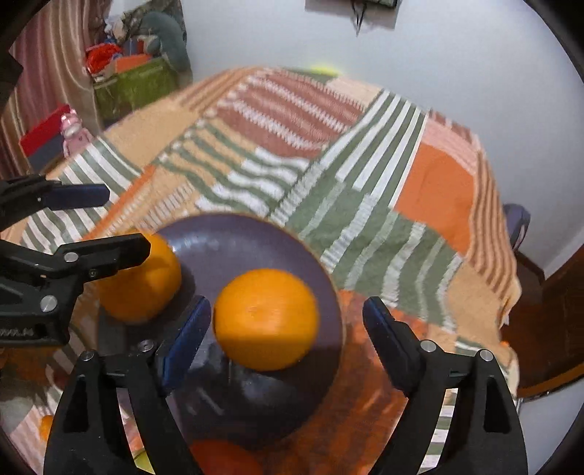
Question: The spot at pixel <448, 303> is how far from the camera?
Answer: About 198mm from the camera.

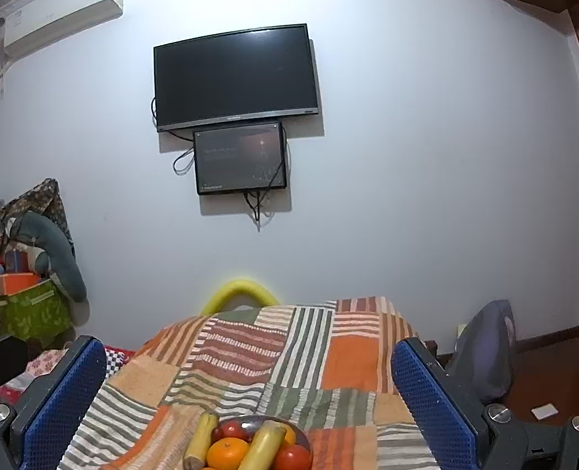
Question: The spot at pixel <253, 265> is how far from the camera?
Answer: About 1542mm from the camera.

